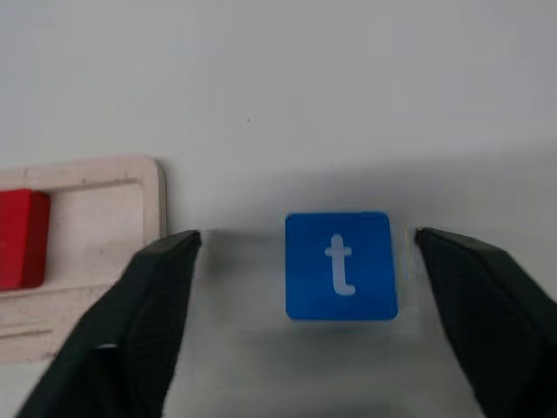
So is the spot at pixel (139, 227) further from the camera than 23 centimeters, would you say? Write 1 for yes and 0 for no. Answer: 0
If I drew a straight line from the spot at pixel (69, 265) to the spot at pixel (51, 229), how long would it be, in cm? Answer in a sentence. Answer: The vector from the spot at pixel (69, 265) to the spot at pixel (51, 229) has a length of 1.4 centimeters.
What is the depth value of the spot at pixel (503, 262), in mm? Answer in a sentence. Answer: From where the picture was taken, the spot at pixel (503, 262) is about 72 millimeters away.
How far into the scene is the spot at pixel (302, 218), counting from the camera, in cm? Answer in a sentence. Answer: Looking through the camera, the spot at pixel (302, 218) is about 10.5 centimeters away.
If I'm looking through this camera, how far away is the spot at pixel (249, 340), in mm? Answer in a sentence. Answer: In this image, the depth of the spot at pixel (249, 340) is roughly 102 millimeters.
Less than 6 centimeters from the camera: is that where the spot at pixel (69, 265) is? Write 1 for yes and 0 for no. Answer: 0
